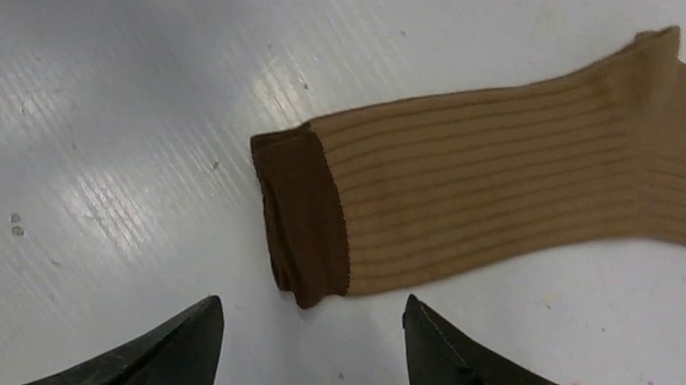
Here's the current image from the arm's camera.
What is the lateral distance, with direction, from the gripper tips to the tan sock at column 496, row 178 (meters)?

right 0.080 meters

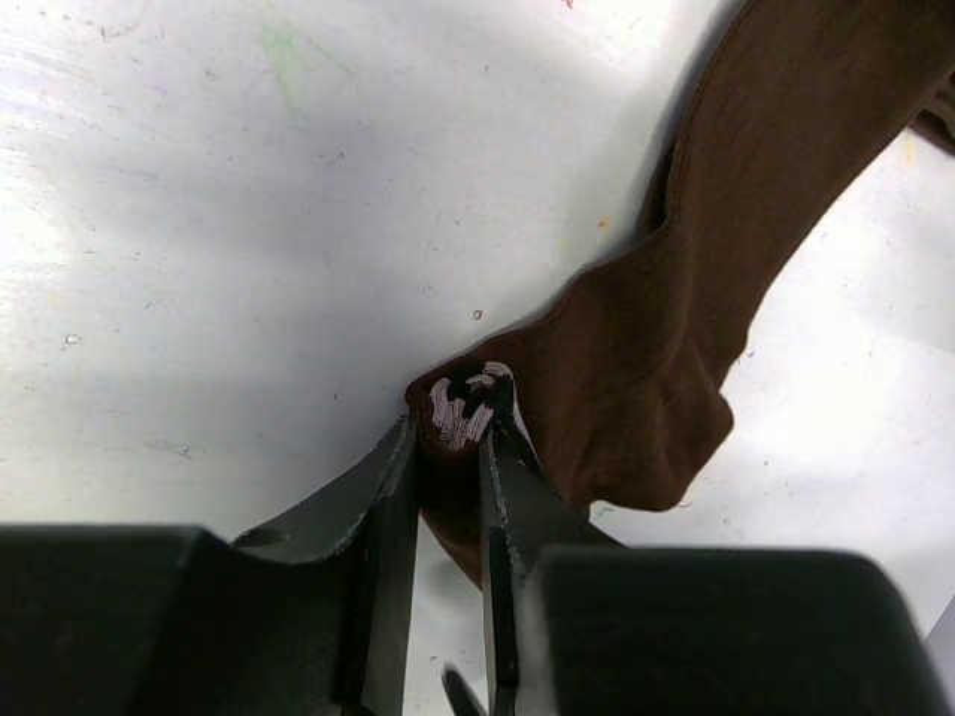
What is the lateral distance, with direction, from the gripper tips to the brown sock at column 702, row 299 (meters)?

right 0.077 meters

